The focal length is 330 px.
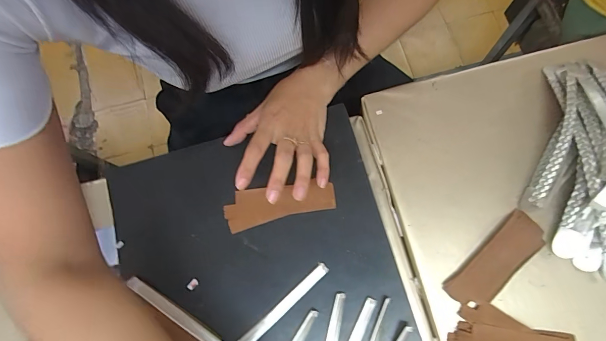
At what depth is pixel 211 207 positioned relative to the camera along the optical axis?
40.5 cm

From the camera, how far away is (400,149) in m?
0.420

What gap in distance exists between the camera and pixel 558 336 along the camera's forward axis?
0.339 metres

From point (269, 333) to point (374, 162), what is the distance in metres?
0.233

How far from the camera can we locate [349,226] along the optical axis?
0.383 metres

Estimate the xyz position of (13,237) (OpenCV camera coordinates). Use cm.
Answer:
(-20.3, 4.8, 25.1)

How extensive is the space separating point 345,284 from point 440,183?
0.170m

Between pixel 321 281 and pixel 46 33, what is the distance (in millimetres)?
309

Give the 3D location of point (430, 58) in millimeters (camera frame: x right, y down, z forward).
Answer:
(521, -457, 1336)

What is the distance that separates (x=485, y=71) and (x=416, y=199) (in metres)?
0.200

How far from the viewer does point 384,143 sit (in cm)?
42.2

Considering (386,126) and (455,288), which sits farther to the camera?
(386,126)

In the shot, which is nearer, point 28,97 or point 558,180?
point 28,97

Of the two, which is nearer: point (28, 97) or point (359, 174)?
point (28, 97)

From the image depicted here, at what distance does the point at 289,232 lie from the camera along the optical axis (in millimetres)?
387

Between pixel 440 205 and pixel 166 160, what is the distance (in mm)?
336

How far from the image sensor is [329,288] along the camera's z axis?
364 mm

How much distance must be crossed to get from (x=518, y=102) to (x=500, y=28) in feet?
3.597

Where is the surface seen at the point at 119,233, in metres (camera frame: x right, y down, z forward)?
(-0.210, 0.074, 0.403)

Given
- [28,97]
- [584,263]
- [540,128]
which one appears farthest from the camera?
[540,128]

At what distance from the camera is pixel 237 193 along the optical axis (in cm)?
40.4

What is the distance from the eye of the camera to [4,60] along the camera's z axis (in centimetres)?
21.5

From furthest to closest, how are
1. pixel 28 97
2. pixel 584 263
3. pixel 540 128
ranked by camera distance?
pixel 540 128 > pixel 584 263 > pixel 28 97
